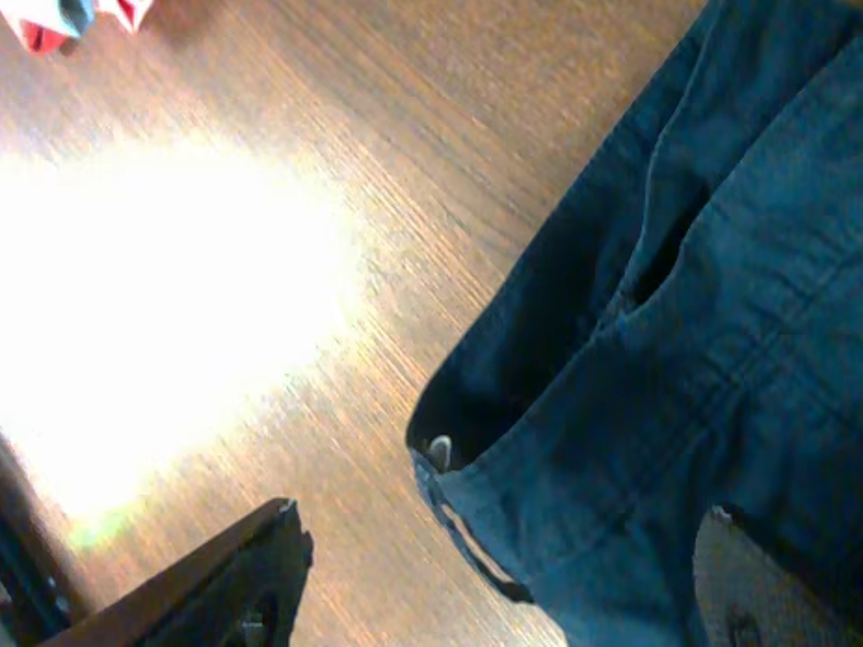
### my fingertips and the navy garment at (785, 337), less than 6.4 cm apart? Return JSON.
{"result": false}

